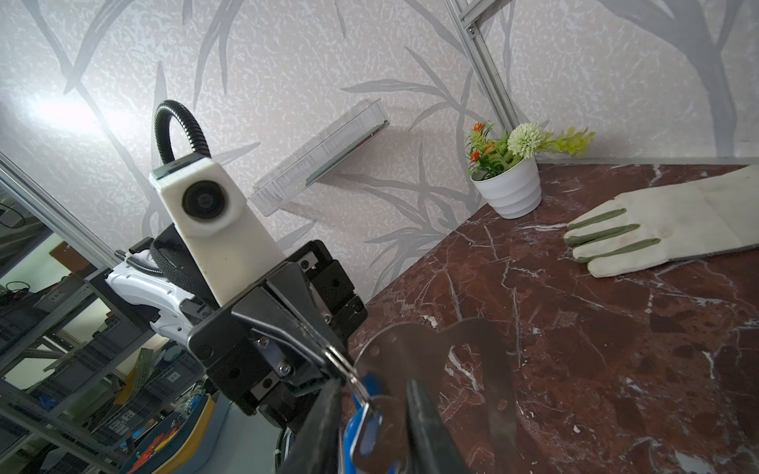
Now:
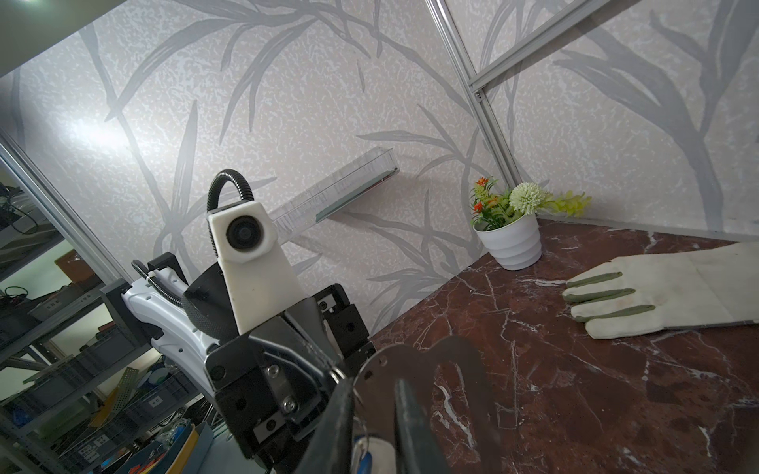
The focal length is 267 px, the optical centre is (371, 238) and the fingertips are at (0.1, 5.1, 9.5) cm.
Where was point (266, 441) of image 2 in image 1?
[265, 397]
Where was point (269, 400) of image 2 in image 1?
[263, 366]
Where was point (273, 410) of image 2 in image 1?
[268, 372]
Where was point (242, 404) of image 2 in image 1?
[236, 373]
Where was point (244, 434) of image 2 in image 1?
[243, 396]
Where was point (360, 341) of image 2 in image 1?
[346, 296]
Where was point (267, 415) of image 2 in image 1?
[262, 377]
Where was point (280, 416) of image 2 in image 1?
[275, 375]
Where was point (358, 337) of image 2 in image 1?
[344, 291]
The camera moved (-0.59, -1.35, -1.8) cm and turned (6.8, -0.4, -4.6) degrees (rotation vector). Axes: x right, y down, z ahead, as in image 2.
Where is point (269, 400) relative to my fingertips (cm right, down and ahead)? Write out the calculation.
Match in image 1: (263, 366)
Lens distortion: small
With the camera's turn undone = (263, 366) rotated by (-6.8, 0.4, 4.6) degrees = (246, 397)
Disparity in x = 246 - 269 = -23 px
Pixels from centre = 246 - 371 = -125 px
Depth = (focal length * move right - pixels from centre * move ahead) / disparity = (267 * (-0.59) - (-125) * (-1.8)) / (-23) = (-157.53 - 225) / (-23) = -382.53 / (-23) = 16.6 cm
Right of the camera ~ -6.4 cm
Down from the camera ~ 9.4 cm
From the fingertips = (right, down, depth) - fingertips = (-6.4, 9.4, 16.6) - (0.1, 5.1, 9.5) = (-6.5, 4.3, 7.1) cm
Between the fingers? no
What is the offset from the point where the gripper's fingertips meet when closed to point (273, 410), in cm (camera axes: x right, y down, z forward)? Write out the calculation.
Match in image 1: (268, 372)
Lens distortion: small
With the camera's turn undone = (268, 372) rotated by (-6.8, 0.4, 4.6) degrees = (251, 404)
Disparity in x = 251 - 273 = -22 px
Pixels from centre = 251 - 371 = -120 px
Depth = (focal length * move right - pixels from centre * move ahead) / disparity = (267 * (-0.59) - (-120) * (-1.8)) / (-22) = (-157.53 - 216) / (-22) = -373.53 / (-22) = 17.0 cm
Right of the camera ~ -6.2 cm
Down from the camera ~ 10.2 cm
From the fingertips = (right, down, depth) - fingertips = (-6.2, 10.2, 17.0) - (0.1, 5.1, 9.5) = (-6.3, 5.1, 7.5) cm
Between the fingers? no
